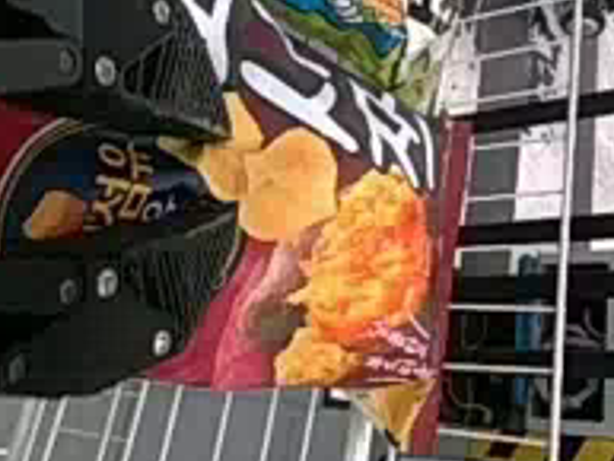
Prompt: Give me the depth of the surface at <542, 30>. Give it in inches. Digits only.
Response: 105.7

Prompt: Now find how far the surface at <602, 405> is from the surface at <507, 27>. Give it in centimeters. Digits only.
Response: 141.6

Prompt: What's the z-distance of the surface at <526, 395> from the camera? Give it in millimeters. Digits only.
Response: 1916

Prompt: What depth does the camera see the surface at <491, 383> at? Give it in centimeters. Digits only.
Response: 195.0

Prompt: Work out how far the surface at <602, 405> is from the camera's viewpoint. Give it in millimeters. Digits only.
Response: 1859

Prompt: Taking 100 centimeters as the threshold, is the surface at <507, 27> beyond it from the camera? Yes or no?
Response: Yes

